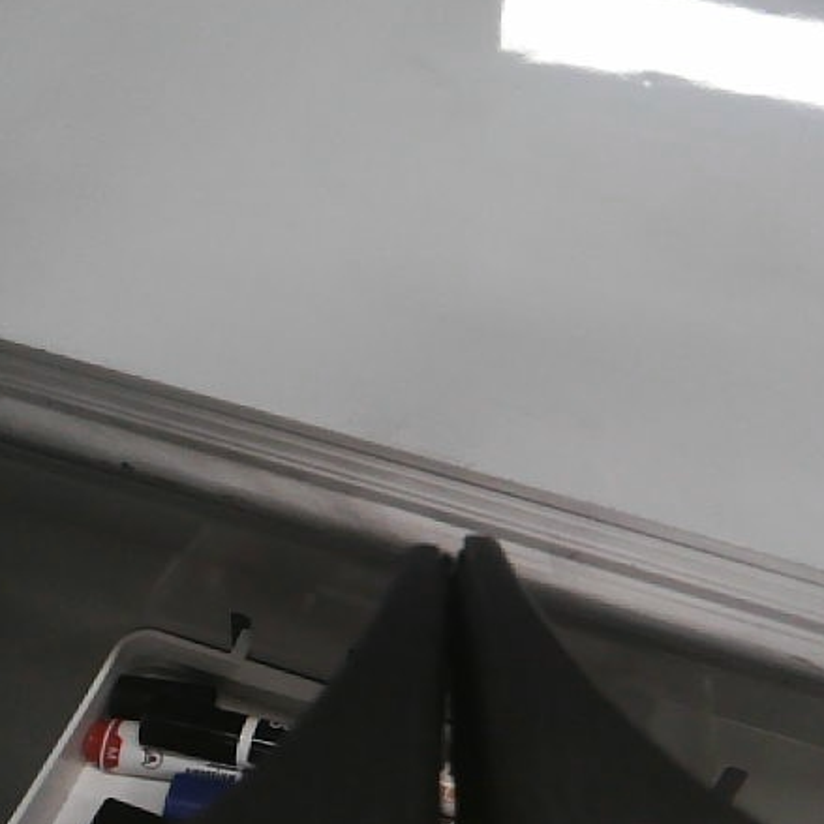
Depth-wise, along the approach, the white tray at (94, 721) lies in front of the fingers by 5.1 inches.
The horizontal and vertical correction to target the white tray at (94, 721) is 4.3 inches left and 5.2 inches down.
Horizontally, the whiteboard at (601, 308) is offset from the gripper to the right.
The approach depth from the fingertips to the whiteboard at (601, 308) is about 3.8 inches.
